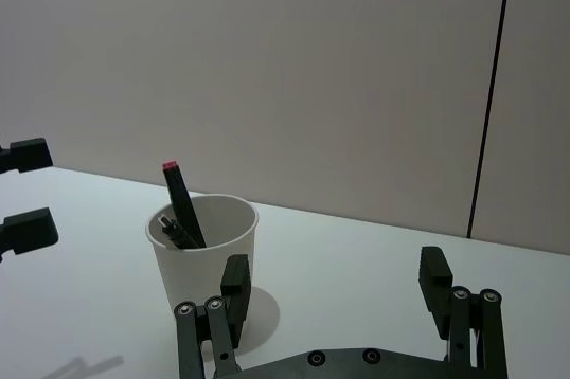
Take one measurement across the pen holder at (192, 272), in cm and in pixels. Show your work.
Physical span ≈ 7.6 cm
Edge pixels: (158, 263), (254, 231)
Span in the image = √((254 - 158)² + (263 - 231)²) = 101 px
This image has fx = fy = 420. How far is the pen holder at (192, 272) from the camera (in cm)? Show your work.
Distance = focal length × physical span / span in the image = 420 × 7.6 / 101 = 31.6 cm
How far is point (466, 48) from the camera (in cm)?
46.5
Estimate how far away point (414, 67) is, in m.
0.489
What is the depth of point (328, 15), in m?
0.497
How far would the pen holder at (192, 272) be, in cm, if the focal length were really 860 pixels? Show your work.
Distance = focal length × physical span / span in the image = 860 × 7.6 / 101 = 64.7 cm
